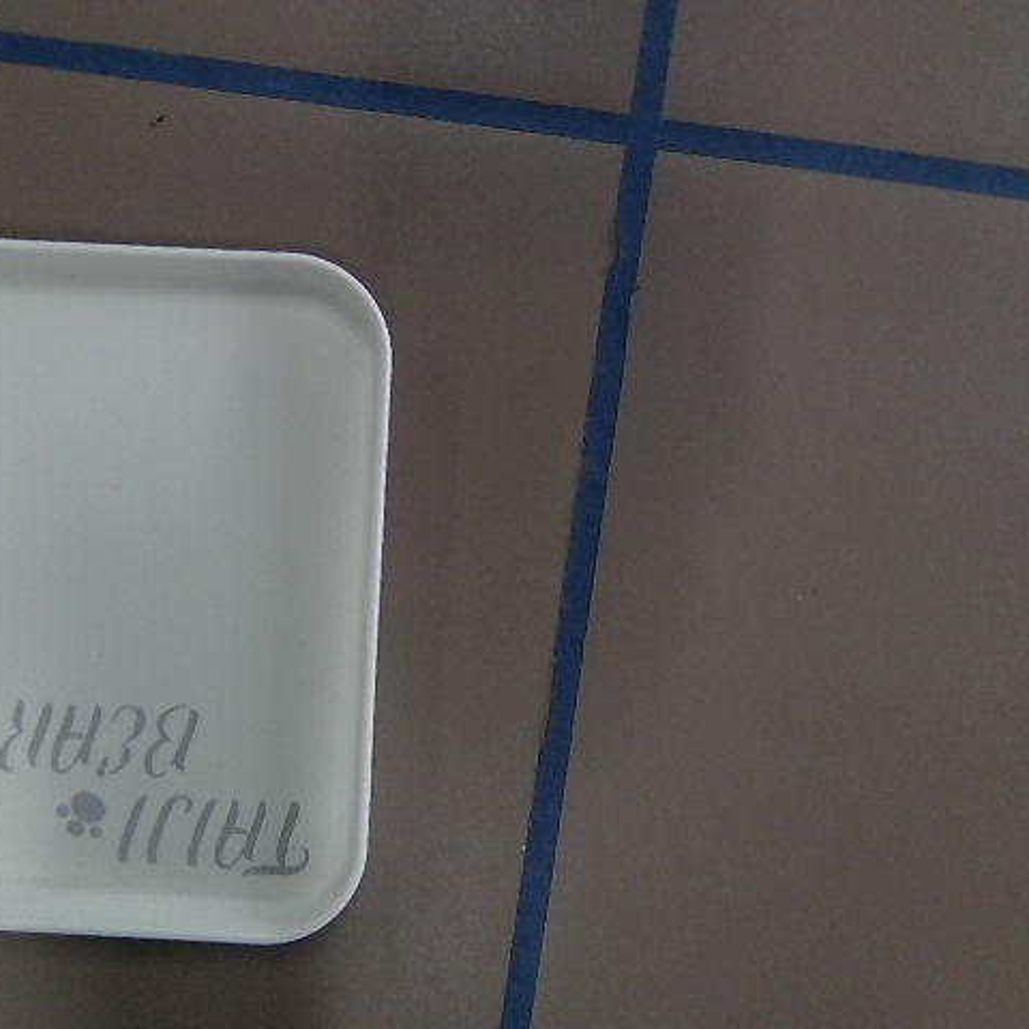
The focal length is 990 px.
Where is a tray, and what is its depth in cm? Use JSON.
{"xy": [58, 487], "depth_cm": 33.1}
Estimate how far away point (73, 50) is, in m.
0.329
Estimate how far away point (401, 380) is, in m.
0.331
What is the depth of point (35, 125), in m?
0.329
